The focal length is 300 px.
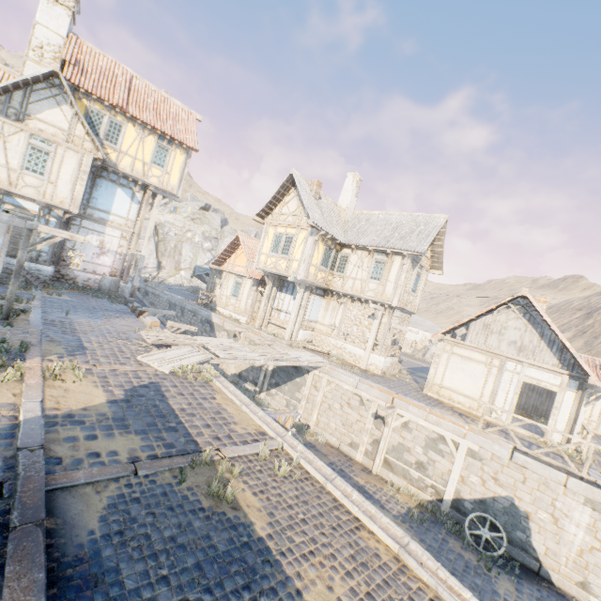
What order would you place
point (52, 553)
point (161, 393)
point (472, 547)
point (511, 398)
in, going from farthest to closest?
point (511, 398) → point (472, 547) → point (161, 393) → point (52, 553)

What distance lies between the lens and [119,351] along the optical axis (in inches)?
354

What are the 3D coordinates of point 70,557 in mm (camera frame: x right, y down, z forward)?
(-2300, 2572, 3010)

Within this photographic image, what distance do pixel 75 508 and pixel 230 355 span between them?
24.6 feet

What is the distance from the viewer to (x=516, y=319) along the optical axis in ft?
44.9

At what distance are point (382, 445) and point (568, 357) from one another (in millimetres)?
8492

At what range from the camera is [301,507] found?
4.66 meters

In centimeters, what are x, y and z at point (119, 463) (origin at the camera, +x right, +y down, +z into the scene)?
(-266, 240, 443)

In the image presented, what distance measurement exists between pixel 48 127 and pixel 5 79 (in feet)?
12.8

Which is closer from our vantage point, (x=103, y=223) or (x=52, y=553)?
(x=52, y=553)

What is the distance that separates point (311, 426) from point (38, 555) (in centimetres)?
1315

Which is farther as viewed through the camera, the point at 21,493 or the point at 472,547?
the point at 472,547

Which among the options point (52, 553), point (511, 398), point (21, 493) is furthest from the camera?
point (511, 398)

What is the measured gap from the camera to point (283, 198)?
18.8 meters

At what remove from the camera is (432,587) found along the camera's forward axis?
12.7 ft

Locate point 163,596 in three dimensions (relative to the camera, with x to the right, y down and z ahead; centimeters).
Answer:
(-132, 286, 290)

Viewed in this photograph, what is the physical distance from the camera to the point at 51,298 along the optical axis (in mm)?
13070

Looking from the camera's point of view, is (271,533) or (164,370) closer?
(271,533)

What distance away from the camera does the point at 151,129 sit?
56.3 feet

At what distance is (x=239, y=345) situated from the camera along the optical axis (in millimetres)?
13172

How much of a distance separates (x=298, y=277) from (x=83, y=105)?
13.9 m

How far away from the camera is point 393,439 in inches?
501

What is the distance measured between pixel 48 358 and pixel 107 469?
180 inches
